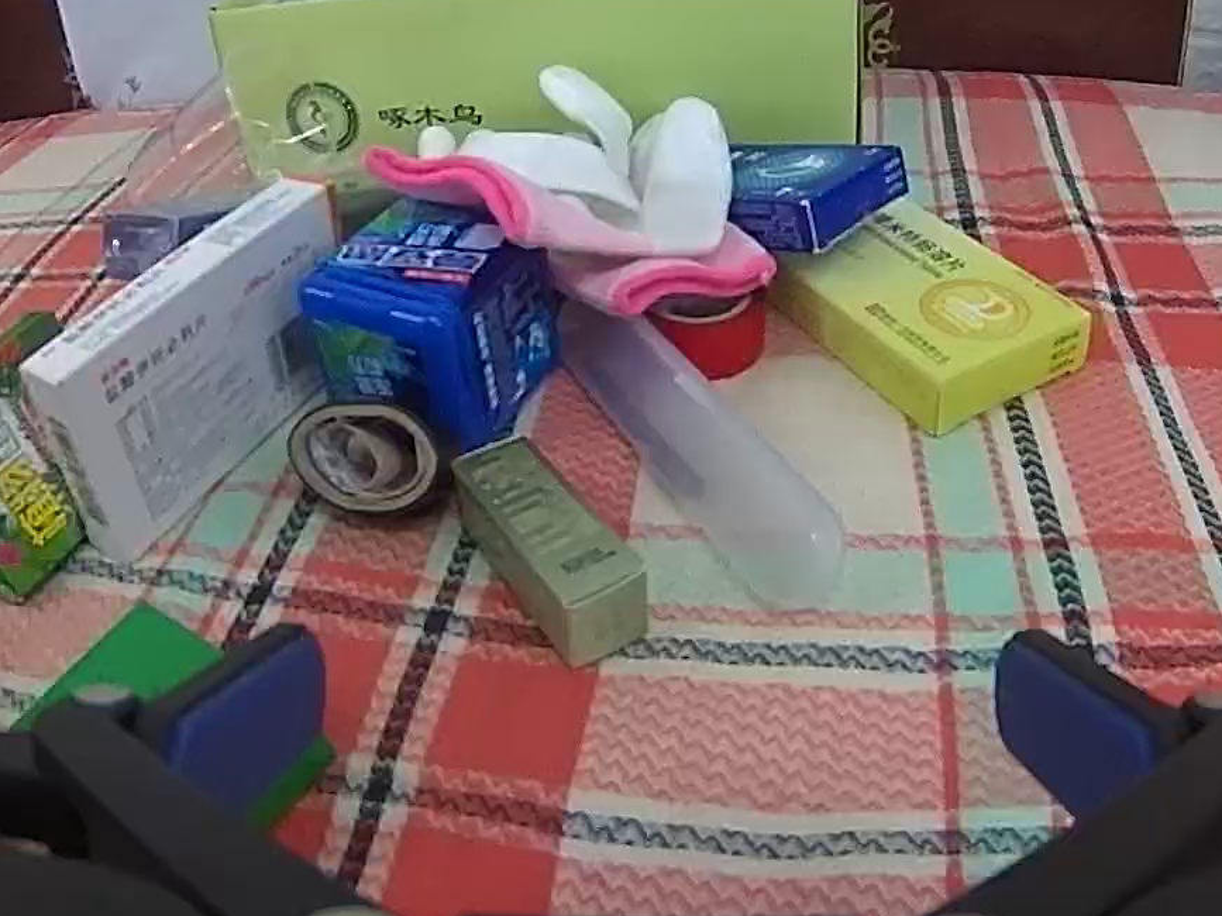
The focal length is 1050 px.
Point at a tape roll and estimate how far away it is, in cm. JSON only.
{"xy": [367, 455], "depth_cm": 28.5}
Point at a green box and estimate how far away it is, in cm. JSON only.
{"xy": [389, 30], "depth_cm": 40.7}
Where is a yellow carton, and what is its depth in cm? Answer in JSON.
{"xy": [930, 316], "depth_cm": 31.8}
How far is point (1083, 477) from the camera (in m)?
0.28
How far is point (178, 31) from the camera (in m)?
0.59
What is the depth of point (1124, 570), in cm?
25.0
